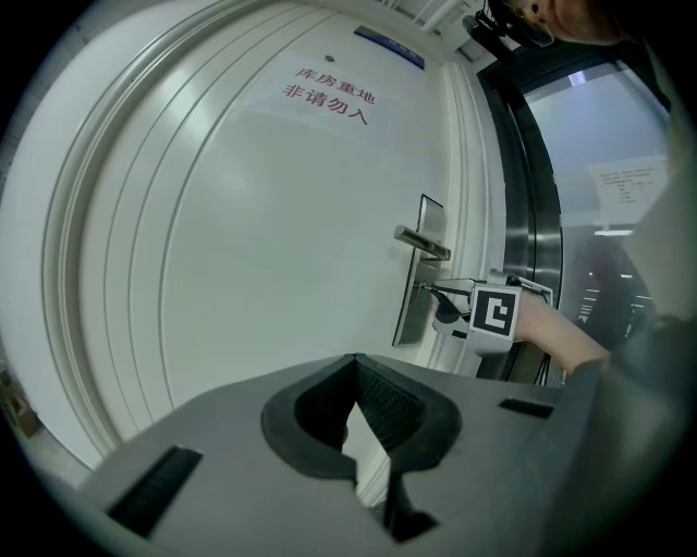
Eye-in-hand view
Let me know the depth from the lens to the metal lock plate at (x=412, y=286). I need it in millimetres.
323 millimetres
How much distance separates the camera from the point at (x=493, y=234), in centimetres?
39.5 centimetres
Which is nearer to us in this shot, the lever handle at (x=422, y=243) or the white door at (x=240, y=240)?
The white door
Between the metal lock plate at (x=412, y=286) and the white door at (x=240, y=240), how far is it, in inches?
12.5 inches
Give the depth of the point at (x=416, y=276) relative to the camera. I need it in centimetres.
32.3 centimetres
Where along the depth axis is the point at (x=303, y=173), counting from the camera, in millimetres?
238 millimetres
